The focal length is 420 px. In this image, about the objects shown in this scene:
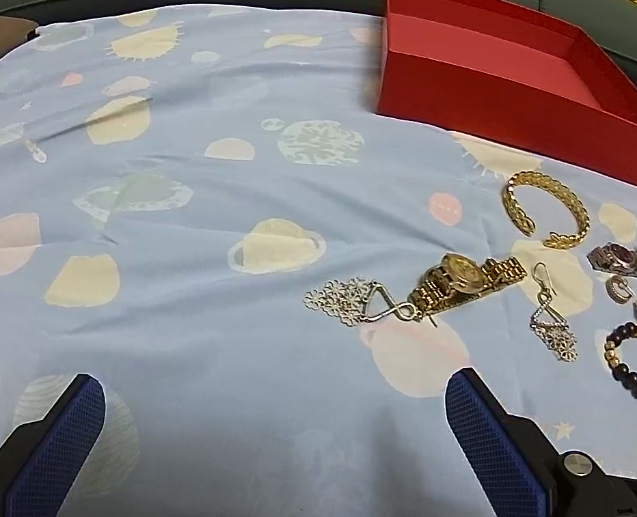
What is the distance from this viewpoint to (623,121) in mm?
229

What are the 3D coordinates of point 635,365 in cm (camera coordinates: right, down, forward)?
(16.6, 5.4, 17.0)

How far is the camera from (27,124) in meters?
0.25

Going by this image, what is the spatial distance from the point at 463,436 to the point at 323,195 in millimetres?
146

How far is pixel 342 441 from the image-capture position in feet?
0.47

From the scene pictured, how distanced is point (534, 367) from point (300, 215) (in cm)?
13.3

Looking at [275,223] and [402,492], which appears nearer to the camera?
[402,492]

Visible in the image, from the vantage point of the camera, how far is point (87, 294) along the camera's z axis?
15.1cm

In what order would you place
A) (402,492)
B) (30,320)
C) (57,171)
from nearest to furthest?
1. (402,492)
2. (30,320)
3. (57,171)

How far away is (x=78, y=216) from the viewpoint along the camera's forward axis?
0.20 m

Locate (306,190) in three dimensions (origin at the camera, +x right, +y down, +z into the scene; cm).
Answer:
(-0.6, -3.5, 22.0)

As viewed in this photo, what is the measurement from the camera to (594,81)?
0.35 metres

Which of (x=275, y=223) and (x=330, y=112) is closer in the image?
(x=275, y=223)

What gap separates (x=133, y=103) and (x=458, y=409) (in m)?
0.27

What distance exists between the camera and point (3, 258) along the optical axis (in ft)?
0.58

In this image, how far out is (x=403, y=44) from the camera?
362 mm

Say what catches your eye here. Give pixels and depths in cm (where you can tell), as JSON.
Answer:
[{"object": "empty red box", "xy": [515, 75]}, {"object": "blue planet-print cloth", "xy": [139, 246], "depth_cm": 18.3}, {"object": "silver watch", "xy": [635, 257], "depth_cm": 21.4}, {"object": "gold bangle", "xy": [546, 210]}, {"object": "gold watch", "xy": [464, 283], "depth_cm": 17.7}]

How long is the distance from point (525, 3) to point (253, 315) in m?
1.00
